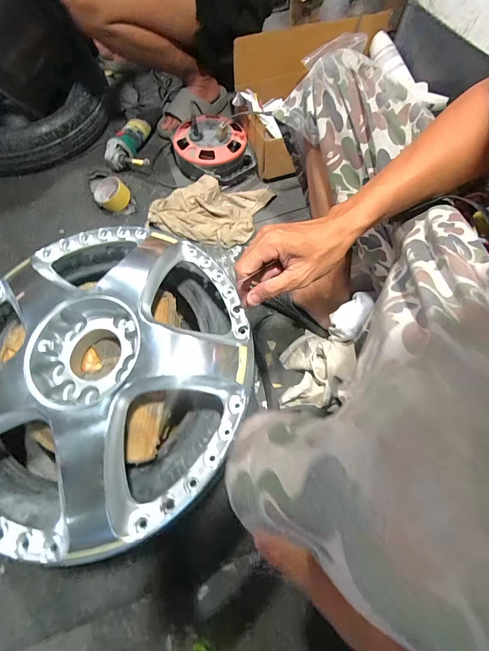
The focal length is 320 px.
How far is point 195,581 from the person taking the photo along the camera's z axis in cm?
61.7

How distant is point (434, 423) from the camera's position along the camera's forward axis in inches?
5.95

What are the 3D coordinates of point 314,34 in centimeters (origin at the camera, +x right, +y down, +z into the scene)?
(18.9, -79.0, 73.0)

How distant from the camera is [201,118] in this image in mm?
832

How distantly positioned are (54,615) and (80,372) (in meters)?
0.374

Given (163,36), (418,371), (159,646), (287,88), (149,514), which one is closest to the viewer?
(418,371)

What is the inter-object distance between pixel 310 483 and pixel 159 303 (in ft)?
1.340

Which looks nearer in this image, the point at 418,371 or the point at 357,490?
the point at 357,490

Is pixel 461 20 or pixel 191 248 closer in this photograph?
pixel 191 248

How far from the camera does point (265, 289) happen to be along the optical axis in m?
0.361

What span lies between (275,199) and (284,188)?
0.068 m

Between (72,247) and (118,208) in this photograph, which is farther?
(118,208)

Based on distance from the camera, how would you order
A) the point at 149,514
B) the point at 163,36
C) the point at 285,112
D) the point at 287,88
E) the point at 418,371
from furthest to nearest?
the point at 287,88 > the point at 163,36 > the point at 285,112 > the point at 149,514 > the point at 418,371

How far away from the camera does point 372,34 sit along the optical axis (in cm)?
74.9

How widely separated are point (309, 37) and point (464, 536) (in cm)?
104.6

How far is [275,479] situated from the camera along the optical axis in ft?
0.627

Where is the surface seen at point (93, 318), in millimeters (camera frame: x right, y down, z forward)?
(-227, -22, 478)

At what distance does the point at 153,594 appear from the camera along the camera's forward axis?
605 millimetres

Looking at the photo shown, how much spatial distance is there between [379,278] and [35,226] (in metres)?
0.858

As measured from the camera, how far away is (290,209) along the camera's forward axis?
829mm

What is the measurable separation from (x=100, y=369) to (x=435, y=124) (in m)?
0.557

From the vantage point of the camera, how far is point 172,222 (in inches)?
31.07

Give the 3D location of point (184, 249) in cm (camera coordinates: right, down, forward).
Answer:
(-10.2, -13.7, 51.6)
